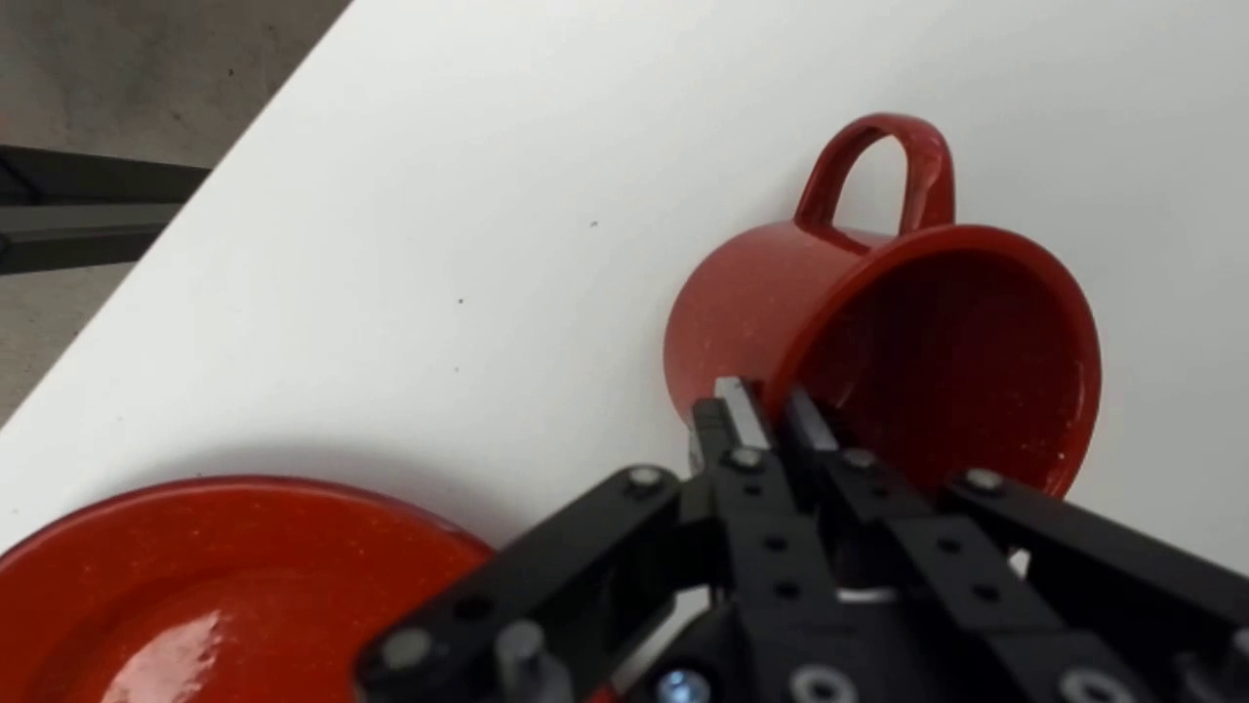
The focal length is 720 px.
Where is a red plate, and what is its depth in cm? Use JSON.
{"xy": [294, 576], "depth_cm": 25.5}
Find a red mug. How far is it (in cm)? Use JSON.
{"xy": [937, 343], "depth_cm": 21.8}
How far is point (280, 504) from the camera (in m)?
0.233
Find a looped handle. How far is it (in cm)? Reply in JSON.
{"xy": [932, 181], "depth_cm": 17.3}
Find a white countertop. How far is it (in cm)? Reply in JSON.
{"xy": [390, 322], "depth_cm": 25.3}
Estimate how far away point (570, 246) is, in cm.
25.2
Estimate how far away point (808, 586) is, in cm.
9.0
